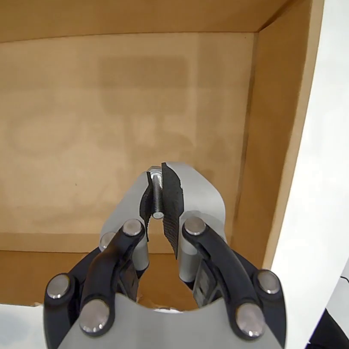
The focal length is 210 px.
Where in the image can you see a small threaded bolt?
(155, 197)

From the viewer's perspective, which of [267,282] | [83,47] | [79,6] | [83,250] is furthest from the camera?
[83,250]

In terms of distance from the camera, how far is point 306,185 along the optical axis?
0.192m

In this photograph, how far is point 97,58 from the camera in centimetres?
15.3

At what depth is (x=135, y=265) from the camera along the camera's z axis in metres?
0.086

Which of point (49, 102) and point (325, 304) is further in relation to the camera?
point (325, 304)

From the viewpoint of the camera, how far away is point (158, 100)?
0.164 metres

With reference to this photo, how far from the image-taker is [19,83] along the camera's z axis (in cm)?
16.0

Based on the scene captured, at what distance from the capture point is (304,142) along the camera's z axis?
17.6 cm

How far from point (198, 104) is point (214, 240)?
0.117 meters

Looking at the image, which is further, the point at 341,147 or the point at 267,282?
the point at 341,147

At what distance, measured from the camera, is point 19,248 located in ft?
0.729

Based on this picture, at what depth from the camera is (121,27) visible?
0.447ft

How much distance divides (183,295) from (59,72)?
0.684 feet

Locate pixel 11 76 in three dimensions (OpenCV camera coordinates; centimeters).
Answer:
(-13.1, -7.8, 15.8)

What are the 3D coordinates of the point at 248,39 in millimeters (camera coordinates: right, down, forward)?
(53, -98, 146)

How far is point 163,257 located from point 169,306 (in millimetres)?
54

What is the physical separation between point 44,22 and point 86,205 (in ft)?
0.487
